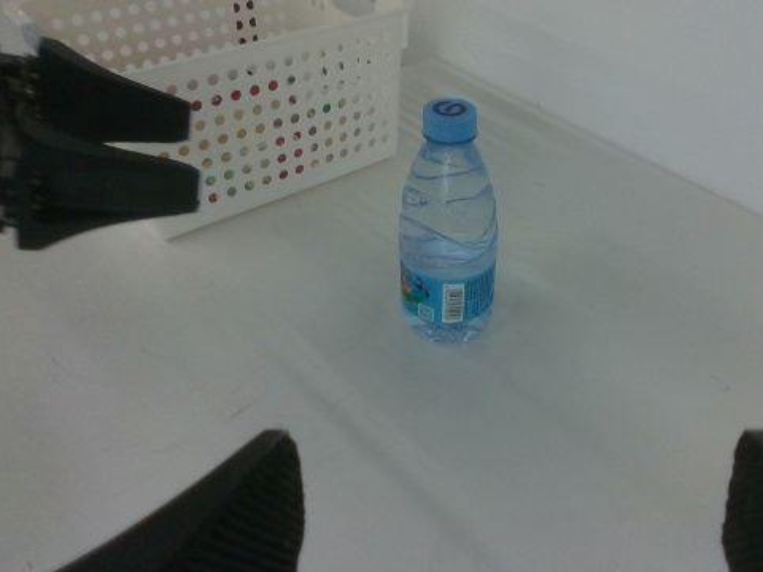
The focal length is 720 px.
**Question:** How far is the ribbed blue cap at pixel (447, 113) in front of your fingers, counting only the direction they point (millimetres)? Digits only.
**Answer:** 320

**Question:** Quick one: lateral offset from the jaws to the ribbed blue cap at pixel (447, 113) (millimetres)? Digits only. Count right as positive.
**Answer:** -27

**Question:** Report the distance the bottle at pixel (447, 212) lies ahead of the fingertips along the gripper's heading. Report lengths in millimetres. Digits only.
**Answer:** 320

